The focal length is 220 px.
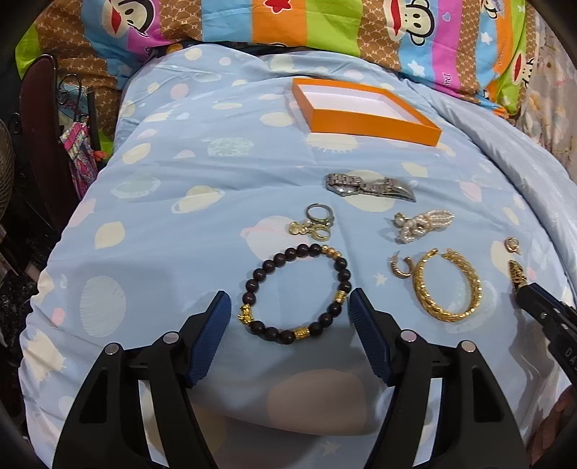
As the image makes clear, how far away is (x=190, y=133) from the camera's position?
0.254m

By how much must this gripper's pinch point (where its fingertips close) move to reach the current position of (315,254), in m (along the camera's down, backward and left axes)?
(-0.022, -0.011, -0.018)

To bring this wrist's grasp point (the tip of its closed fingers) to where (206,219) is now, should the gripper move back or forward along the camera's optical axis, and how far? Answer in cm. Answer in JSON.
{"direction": "forward", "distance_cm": 3.0}

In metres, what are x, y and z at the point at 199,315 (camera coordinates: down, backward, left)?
(0.036, -0.089, 0.040)

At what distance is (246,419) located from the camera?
8.0 centimetres

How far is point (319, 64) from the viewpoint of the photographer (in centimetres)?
41.9

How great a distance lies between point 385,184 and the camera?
0.179m

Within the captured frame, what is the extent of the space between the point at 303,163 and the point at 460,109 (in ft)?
1.717

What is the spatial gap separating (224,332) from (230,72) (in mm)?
553

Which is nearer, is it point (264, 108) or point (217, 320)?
point (217, 320)

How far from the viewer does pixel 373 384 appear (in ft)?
0.297

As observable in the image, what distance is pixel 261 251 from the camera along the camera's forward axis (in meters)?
0.143

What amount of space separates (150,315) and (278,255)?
0.091 metres

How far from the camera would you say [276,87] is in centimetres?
36.3

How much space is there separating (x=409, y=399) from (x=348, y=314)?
74 mm

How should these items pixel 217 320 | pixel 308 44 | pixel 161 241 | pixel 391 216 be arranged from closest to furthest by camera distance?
pixel 217 320 < pixel 161 241 < pixel 391 216 < pixel 308 44

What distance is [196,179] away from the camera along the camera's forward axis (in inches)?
7.44

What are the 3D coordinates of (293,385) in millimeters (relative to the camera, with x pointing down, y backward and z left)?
(75, -92, -2)

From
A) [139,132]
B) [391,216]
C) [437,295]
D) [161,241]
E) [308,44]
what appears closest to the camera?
[437,295]

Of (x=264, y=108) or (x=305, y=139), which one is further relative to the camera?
(x=264, y=108)

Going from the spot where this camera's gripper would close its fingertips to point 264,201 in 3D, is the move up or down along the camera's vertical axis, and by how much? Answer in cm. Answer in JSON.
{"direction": "up", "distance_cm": 6.1}

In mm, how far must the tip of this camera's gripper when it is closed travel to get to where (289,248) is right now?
28

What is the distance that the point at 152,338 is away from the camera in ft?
0.335

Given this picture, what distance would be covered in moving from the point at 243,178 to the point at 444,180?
21.4 centimetres

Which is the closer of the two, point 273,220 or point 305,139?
point 273,220

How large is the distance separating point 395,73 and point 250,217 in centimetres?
66.3

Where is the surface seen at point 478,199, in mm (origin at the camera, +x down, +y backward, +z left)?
(-41, -190, -226)
